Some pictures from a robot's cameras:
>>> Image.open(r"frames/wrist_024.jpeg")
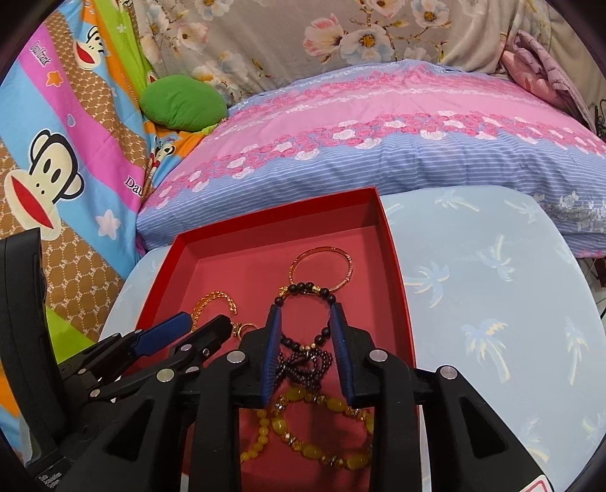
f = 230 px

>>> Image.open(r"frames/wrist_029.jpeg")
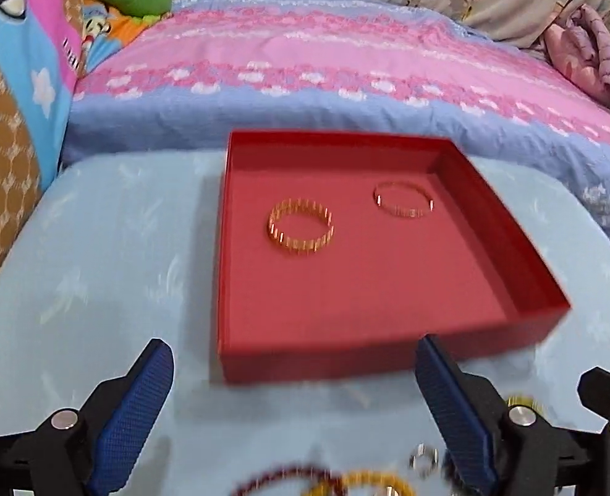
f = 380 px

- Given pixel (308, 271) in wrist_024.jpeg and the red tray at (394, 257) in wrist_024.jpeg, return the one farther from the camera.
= pixel (308, 271) in wrist_024.jpeg
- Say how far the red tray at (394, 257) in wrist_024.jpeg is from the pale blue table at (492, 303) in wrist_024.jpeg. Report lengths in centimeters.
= 9.8
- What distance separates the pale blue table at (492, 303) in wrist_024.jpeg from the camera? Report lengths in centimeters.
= 14.0
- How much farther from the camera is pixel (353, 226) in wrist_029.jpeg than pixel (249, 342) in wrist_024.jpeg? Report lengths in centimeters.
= 24.8
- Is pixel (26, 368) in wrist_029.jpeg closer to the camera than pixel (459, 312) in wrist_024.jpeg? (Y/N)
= N
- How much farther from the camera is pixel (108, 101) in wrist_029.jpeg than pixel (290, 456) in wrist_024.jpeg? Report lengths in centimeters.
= 30.2
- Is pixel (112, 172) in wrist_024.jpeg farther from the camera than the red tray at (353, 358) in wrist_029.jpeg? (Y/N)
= Y
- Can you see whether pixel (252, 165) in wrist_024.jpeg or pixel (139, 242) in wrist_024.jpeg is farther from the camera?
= pixel (139, 242) in wrist_024.jpeg
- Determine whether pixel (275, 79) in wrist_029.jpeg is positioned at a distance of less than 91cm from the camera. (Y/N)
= Y
